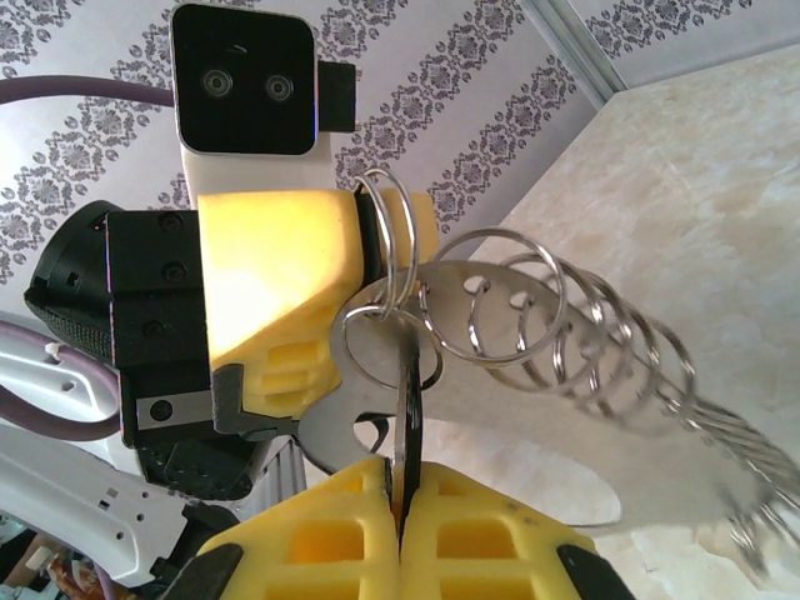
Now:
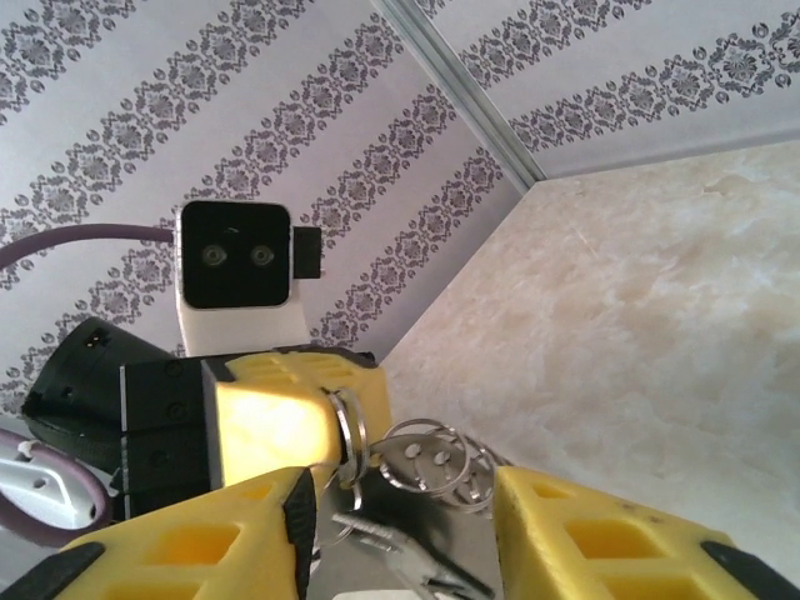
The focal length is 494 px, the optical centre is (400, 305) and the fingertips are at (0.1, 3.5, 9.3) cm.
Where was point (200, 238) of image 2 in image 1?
[198, 56]
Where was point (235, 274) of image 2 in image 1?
[246, 110]
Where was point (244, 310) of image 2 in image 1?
[259, 159]
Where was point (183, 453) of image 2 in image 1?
[183, 324]
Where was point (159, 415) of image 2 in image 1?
[152, 277]
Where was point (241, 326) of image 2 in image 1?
[255, 178]
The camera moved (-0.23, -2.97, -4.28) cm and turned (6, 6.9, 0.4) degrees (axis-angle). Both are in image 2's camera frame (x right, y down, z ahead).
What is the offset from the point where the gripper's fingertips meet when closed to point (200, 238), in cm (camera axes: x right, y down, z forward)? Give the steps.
Match in image 1: (198, 56)
Lens distortion: small
Corrected for the turn = (198, 56) rotated by (-6, -6.9, -0.4) degrees = (135, 107)
Parallax in y = 107 - 238 = -131 px
Pixels from centre = 107 - 305 = -198 px
Depth = (focal length * move down - pixels from centre * move ahead) / parallax = (494 * (-2.97) - (-198) * (-4.28)) / (-131) = (-1467.18 - 847.44) / (-131) = -2314.62 / (-131) = 17.7 cm
Right of the camera = (x - centre x) * depth / focal length = (200 - 400) * 17.7 / 494 = -7.2 cm
Down from the camera = (y - centre y) * depth / focal length = (238 - 305) * 17.7 / 494 = -2.4 cm
Offset = (right, down, depth) - fingertips = (-7.2, -2.4, 17.7) - (0.1, 3.5, 9.3) = (-7.3, -5.9, 8.4) cm
Between the fingers? no
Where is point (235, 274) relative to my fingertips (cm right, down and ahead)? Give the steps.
Match in image 1: (246, 110)
Lens distortion: small
Corrected for the turn = (246, 110) rotated by (-6, -6.9, -0.4) degrees = (183, 162)
Parallax in y = 162 - 274 = -112 px
Pixels from centre = 162 - 305 = -143 px
Depth = (focal length * move down - pixels from centre * move ahead) / parallax = (494 * (-2.97) - (-143) * (-4.28)) / (-112) = (-1467.18 - 612.04) / (-112) = -2079.22 / (-112) = 18.6 cm
Right of the camera = (x - centre x) * depth / focal length = (235 - 400) * 18.6 / 494 = -6.2 cm
Down from the camera = (y - centre y) * depth / focal length = (274 - 305) * 18.6 / 494 = -1.2 cm
Offset = (right, down, depth) - fingertips = (-6.2, -1.2, 18.6) - (0.1, 3.5, 9.3) = (-6.3, -4.7, 9.3) cm
Between the fingers? no
